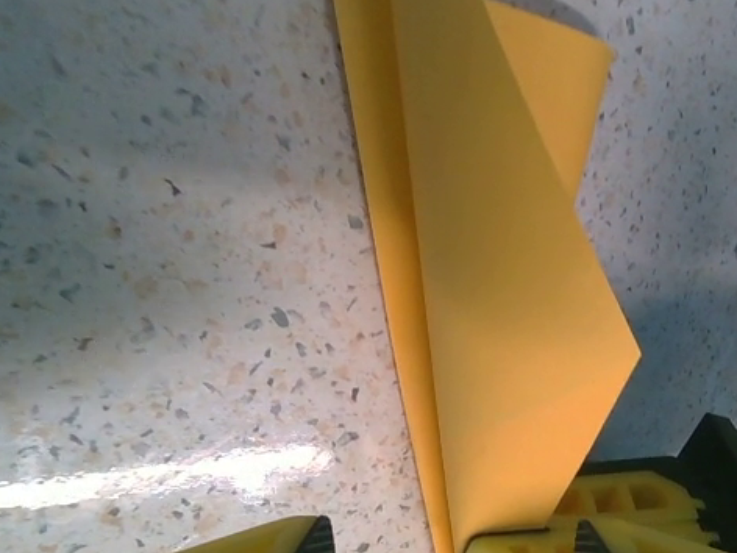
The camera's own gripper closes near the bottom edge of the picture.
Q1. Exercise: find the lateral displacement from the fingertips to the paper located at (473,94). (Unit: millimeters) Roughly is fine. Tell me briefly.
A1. 3 millimetres right, more or less.

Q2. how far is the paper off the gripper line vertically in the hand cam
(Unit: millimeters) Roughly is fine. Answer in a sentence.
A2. I'd say 60 millimetres up.

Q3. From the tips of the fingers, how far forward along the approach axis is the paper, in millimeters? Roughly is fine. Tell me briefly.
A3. Approximately 47 millimetres.

